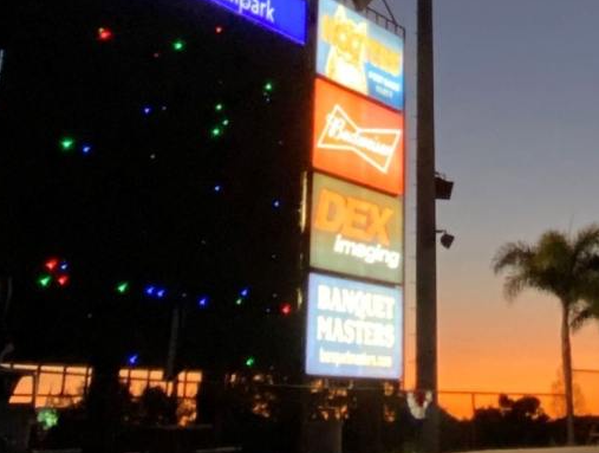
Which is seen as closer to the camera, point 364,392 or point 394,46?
point 364,392

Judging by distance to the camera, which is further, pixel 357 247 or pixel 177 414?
pixel 357 247

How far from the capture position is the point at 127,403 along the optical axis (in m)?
16.0

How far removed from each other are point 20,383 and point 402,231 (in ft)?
40.3

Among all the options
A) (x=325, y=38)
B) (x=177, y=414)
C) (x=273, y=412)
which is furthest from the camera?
(x=325, y=38)

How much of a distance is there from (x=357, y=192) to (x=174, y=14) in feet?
23.8

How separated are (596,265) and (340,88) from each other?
1631 cm

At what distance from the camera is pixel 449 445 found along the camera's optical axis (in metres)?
27.5

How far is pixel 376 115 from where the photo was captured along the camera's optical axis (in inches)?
1070

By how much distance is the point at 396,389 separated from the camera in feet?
82.9

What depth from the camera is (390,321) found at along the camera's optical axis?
25186 mm

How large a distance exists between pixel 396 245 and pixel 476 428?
6.99 m

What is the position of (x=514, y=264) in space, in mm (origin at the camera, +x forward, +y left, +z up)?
(37128, -9231, -1637)

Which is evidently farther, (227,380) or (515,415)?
(515,415)

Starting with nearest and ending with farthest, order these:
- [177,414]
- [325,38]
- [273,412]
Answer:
[177,414], [273,412], [325,38]

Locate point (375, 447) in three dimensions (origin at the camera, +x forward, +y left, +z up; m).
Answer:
(23.41, -2.02, -5.80)

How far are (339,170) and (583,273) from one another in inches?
623

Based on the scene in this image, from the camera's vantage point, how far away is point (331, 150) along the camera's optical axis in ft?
82.2

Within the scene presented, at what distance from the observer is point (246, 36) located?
2495 centimetres

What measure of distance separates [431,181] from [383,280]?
4131 mm

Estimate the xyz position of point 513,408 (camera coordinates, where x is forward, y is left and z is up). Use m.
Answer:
(30.33, -7.43, -6.31)

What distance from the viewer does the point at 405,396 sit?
25.6 metres

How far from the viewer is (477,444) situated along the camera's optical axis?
28.3 metres
